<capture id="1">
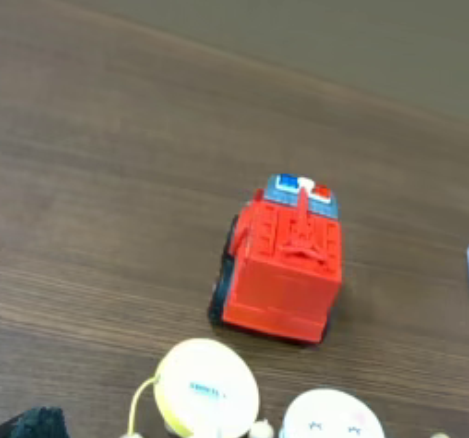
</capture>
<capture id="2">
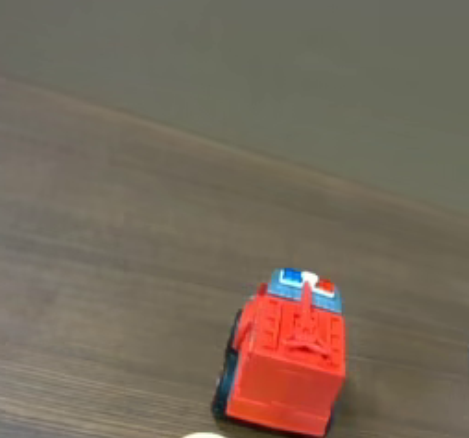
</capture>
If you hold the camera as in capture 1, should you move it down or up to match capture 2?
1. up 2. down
1.
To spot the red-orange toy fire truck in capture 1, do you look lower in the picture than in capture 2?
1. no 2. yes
1.
